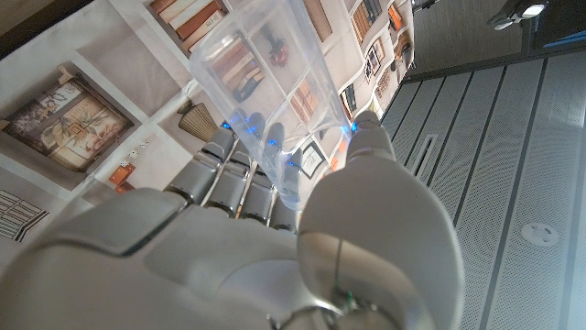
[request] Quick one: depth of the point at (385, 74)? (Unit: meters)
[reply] 0.99 meters
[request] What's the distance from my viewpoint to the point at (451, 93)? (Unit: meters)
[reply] 1.79 meters
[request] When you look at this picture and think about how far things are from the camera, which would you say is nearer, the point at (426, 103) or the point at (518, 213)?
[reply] the point at (518, 213)
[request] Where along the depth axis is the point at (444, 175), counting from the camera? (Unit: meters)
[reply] 1.38 meters
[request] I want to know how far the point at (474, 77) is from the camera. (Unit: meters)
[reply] 1.75 meters
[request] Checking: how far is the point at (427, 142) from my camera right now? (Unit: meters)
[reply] 1.62 meters
